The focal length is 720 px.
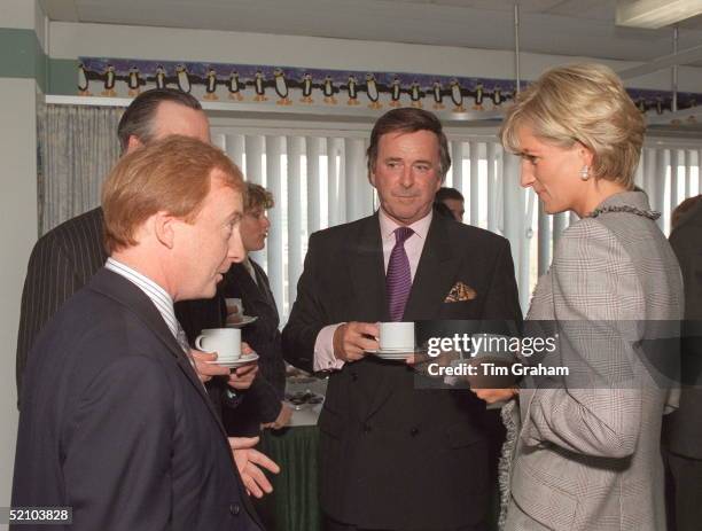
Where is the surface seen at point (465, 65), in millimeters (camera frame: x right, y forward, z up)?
(867, 5504, 1517)

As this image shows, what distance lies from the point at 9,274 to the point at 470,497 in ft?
10.7

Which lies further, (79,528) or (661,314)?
(661,314)

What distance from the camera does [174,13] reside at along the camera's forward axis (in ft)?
15.0

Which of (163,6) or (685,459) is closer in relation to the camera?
(685,459)

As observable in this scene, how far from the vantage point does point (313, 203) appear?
5.28 metres

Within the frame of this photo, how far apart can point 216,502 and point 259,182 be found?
4.23 m

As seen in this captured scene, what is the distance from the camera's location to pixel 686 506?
2.68m

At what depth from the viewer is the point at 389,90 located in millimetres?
5344

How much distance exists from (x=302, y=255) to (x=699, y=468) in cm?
325

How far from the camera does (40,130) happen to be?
4.39 meters

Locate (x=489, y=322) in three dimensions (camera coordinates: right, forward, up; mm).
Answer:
(370, 1937, -153)

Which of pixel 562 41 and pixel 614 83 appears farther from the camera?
pixel 562 41

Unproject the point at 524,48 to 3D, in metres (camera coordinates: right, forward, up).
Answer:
(1.32, 5.50, 1.65)

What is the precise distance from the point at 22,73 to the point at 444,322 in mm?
3218

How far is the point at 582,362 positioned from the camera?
1.25 metres

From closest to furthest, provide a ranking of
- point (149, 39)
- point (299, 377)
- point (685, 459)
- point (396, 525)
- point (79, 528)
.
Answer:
point (79, 528)
point (396, 525)
point (685, 459)
point (299, 377)
point (149, 39)

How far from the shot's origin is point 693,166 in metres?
6.13

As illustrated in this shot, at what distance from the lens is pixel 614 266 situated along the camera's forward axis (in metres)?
1.21

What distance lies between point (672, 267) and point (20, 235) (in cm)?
369

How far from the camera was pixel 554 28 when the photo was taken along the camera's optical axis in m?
5.02

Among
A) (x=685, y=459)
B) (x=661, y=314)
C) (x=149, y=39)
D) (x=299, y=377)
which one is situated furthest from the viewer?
(x=149, y=39)

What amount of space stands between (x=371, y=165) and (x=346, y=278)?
374mm
